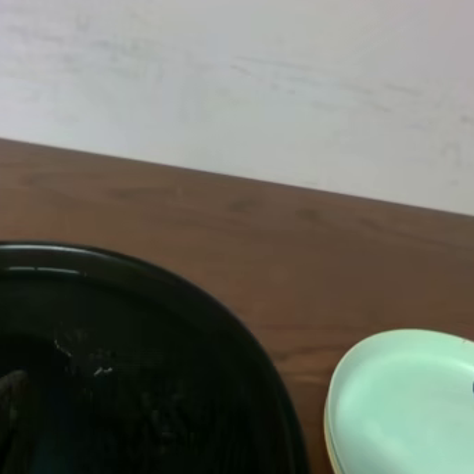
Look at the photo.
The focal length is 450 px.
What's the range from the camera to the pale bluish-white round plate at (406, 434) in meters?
Roughly 0.293 metres from the viewpoint.
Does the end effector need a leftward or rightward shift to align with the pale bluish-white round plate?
I'm going with right.
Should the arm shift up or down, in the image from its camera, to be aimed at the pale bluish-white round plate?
Move the hand down.
